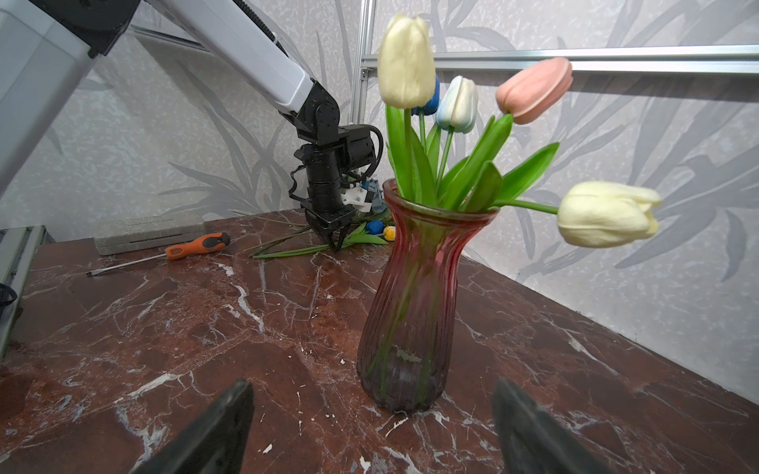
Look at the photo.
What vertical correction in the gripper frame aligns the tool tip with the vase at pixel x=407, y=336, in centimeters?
10.0 cm down
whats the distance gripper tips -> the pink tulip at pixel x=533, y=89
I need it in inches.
Approx. 8.1 in
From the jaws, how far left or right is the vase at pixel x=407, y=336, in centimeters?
3.7 cm right
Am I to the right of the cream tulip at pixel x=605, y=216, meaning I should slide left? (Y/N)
N
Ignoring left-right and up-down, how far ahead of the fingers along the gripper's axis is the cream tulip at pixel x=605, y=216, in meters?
Approx. 0.068 m
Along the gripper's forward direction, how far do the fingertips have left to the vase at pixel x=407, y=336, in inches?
Approx. 4.8 in
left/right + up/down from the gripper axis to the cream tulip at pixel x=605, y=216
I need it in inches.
5.0 in right, then 1.3 in up
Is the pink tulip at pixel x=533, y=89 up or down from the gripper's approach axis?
Up
